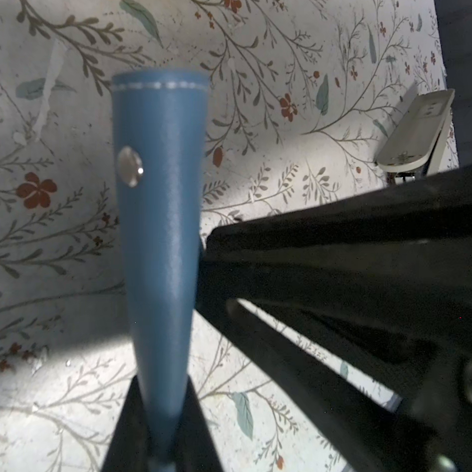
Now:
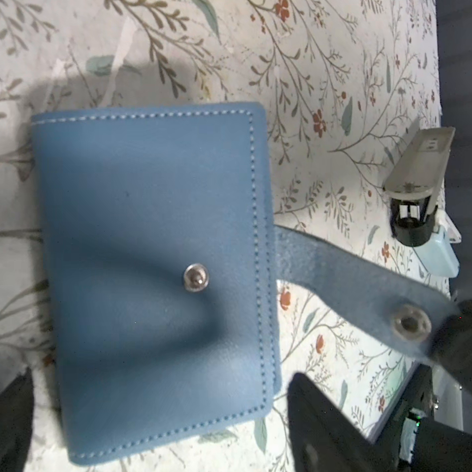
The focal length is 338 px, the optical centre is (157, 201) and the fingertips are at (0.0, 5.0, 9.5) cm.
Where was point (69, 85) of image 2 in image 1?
[0, 113]
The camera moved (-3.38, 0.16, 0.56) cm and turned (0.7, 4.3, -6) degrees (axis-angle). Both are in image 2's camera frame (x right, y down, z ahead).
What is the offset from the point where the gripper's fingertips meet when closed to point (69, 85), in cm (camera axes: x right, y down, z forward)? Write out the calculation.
In image 1: (0, 113)
Lens distortion: small
Without the rotation = (0, 113) rotated by (-0.7, -4.3, 6) degrees = (-21, 96)
Parallax in x = -21 - 69 = -90 px
Pixels from centre = -21 - 157 = -178 px
Depth = (focal length × move right - pixels from centre × move ahead) / parallax = (338 × (-3.38) - (-178) × 0.56) / (-90) = (-1142.44 - (-99.68)) / (-90) = -1042.76 / (-90) = 11.6 cm
Right of the camera ≈ -3.0 cm
Down from the camera ≈ -3.7 cm
Offset = (right, down, depth) - fingertips = (-3.0, -3.7, 11.6) - (0.0, 5.0, 9.5) = (-3.0, -8.7, 2.1) cm
Would closing now pinch that exact spot? no
